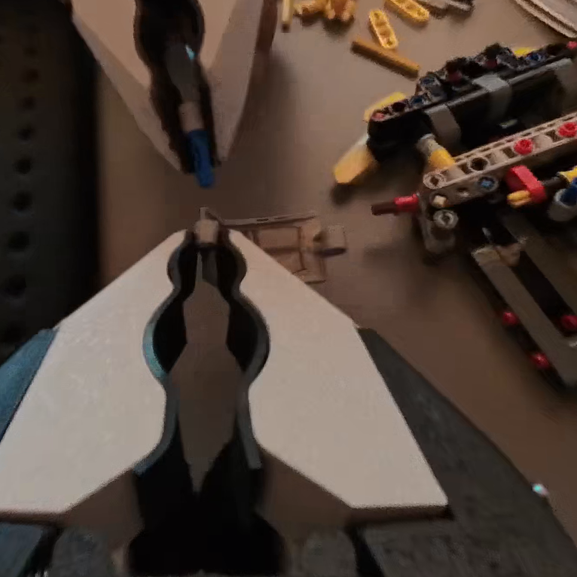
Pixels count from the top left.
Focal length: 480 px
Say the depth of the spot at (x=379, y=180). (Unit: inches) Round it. 8 inches
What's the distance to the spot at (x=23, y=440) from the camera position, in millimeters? 67 millimeters
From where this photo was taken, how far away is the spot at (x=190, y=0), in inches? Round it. 5 inches
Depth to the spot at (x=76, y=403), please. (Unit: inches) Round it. 3 inches
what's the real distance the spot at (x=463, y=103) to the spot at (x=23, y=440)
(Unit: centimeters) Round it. 19 centimeters
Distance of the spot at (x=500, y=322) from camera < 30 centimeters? yes
